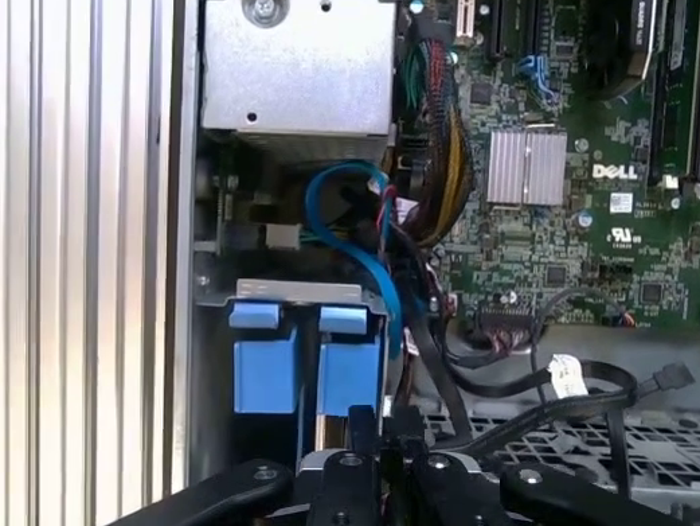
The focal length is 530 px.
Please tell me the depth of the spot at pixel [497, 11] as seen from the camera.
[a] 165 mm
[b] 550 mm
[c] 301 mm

c

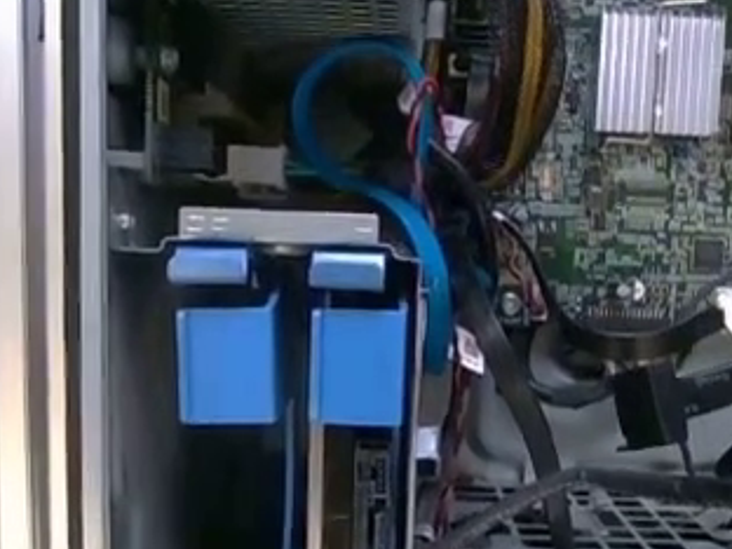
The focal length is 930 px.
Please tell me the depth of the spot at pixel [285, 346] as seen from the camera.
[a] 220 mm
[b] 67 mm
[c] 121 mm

a

